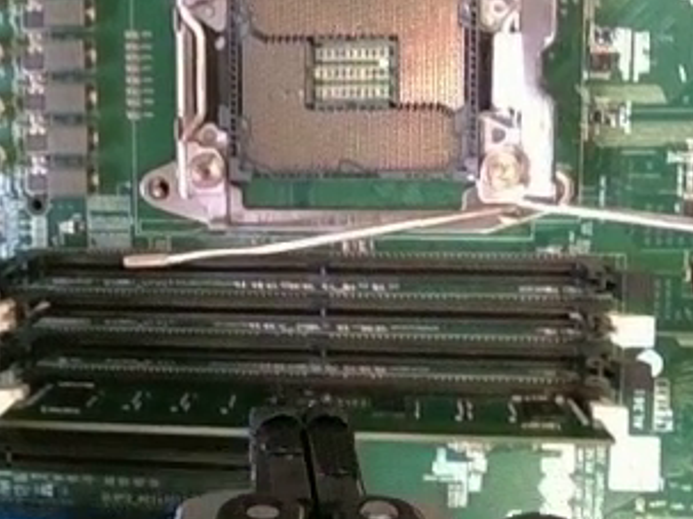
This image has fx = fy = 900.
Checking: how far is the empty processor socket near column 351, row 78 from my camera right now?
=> 21.3 cm.
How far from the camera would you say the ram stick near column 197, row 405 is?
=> 21.3 cm.
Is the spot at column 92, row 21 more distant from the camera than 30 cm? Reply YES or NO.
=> NO.
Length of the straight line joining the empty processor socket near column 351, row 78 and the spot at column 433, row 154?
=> 2.6 cm.
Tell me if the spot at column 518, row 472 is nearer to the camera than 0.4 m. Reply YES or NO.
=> YES.
